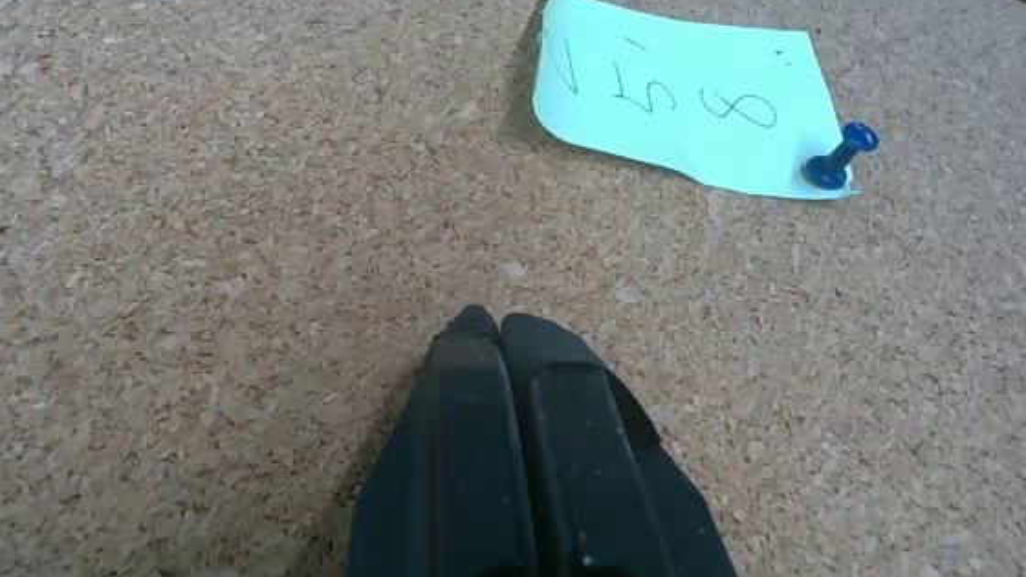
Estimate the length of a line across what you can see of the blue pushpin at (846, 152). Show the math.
True size ≈ 1.4 cm
Edges: (815, 184), (870, 128)
Size in pixels = sqrt((870 - 815)^2 + (184 - 128)^2) = 78 px
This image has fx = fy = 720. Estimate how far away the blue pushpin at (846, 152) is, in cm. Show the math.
Distance = focal length * true size / size in pixels = 720 * 1.4 / 78 = 12.9 cm
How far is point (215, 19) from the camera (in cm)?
13.7
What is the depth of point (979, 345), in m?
0.130
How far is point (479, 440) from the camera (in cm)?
7.3
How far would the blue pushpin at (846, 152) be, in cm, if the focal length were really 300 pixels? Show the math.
Distance = focal length * true size / size in pixels = 300 * 1.4 / 78 = 5.4 cm
